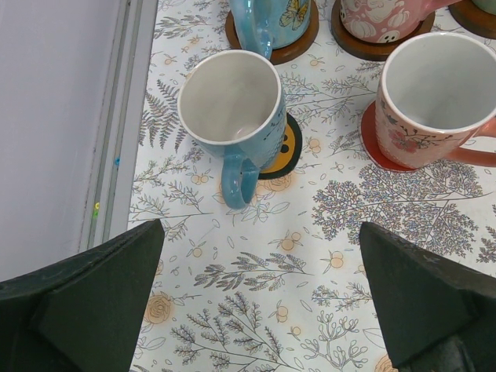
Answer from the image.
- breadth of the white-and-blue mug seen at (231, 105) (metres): 0.07
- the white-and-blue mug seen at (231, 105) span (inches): 4
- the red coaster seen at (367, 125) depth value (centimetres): 34
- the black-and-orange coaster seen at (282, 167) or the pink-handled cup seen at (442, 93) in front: pink-handled cup
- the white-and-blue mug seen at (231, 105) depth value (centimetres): 32
